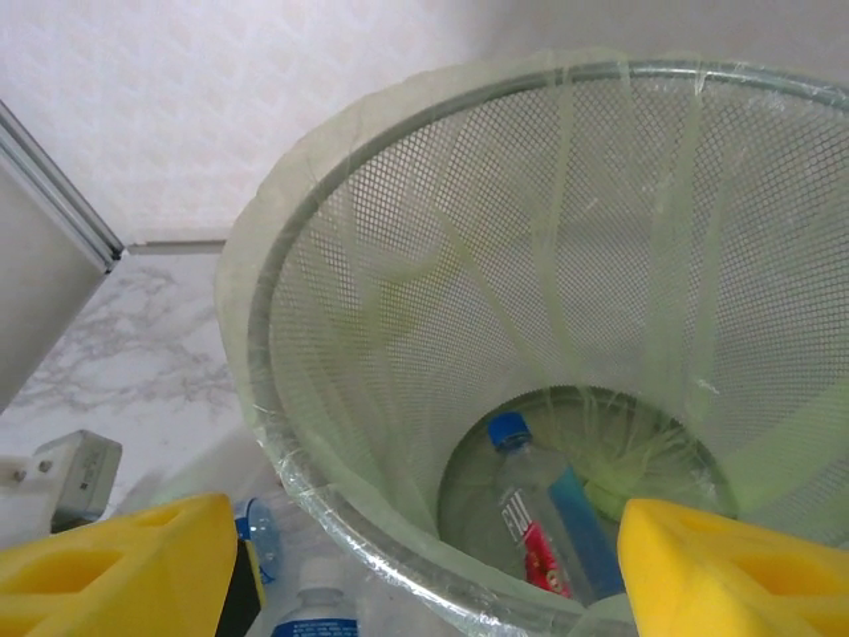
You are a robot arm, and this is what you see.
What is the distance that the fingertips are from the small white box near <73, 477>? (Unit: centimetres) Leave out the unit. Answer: 23.3
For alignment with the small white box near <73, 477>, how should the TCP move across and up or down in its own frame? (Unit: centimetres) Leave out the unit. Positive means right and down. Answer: (-17.1, 9.9)
